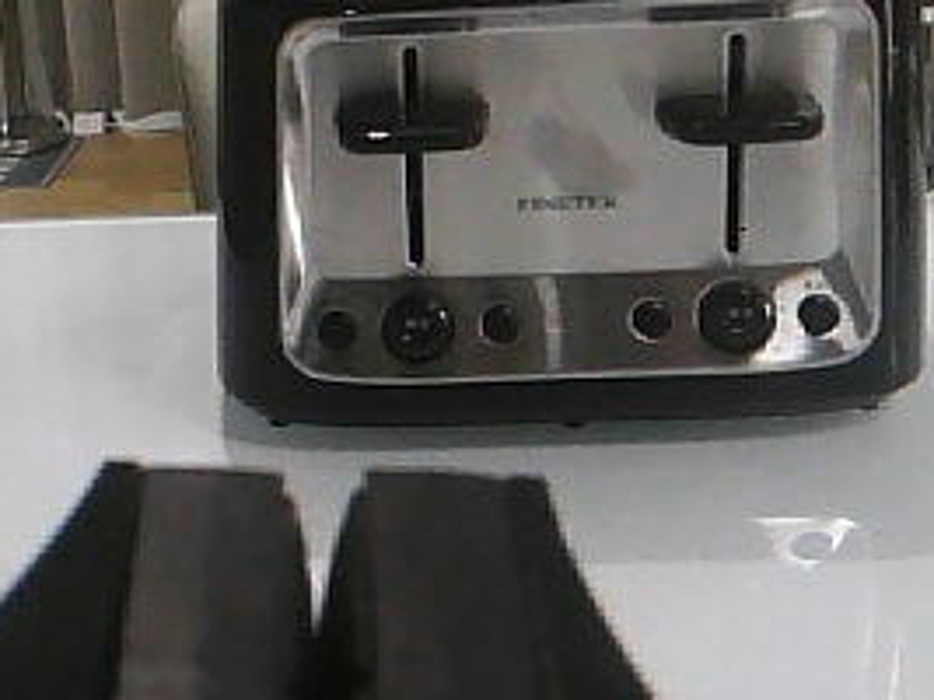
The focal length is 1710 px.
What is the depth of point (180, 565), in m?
0.102
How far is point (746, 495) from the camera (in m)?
0.598
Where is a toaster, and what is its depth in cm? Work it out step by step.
Pixel: (575, 159)
Edge pixels: (220, 167), (919, 149)
Size in pixels = √((919 − 220)² + (167 − 149)²) = 699 px
Actual size ≈ 25.2 cm
Depth = focal length × actual size ÷ size in pixels = 1710 × 25.2 ÷ 699 = 61.6 cm
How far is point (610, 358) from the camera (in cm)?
62.5
